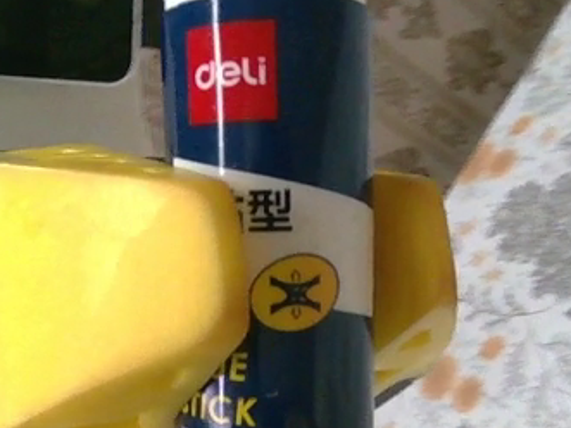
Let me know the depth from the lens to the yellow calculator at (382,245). I can't tell, because I don't see any yellow calculator.
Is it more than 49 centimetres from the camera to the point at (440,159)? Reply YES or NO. YES
